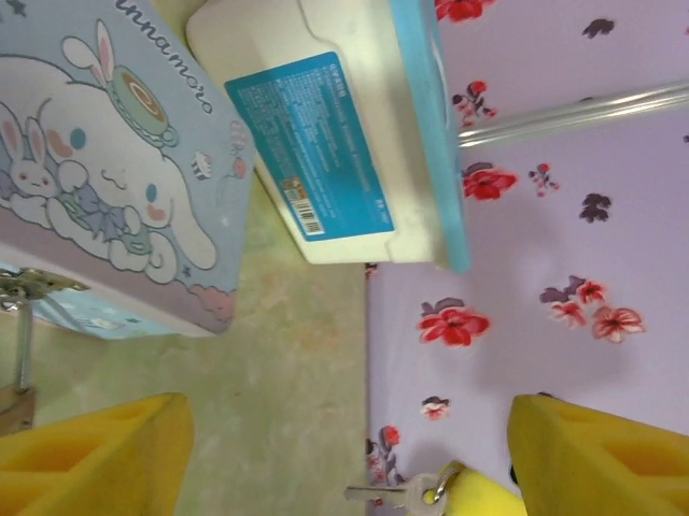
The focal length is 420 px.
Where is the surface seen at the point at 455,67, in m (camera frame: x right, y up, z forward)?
(0.184, 0.315, 0.695)

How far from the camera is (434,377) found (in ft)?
2.29

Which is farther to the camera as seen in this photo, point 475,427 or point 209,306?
point 475,427

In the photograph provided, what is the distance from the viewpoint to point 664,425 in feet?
1.88

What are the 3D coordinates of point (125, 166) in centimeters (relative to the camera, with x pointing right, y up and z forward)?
(-8.4, 3.5, 16.2)

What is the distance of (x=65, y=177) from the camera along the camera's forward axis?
0.449ft

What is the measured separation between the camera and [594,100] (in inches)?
29.58

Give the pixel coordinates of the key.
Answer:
(389, 492)

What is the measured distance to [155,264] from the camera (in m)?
0.17

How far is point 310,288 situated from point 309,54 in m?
0.27

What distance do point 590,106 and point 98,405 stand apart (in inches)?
33.77

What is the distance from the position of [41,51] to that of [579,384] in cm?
71.2

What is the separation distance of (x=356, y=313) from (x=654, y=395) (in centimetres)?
43.7

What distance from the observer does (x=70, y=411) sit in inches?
8.06

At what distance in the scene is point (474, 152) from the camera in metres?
0.83

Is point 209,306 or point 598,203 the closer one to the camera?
point 209,306

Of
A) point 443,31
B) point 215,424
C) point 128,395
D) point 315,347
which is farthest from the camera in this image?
point 443,31

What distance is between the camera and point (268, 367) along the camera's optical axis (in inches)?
15.24
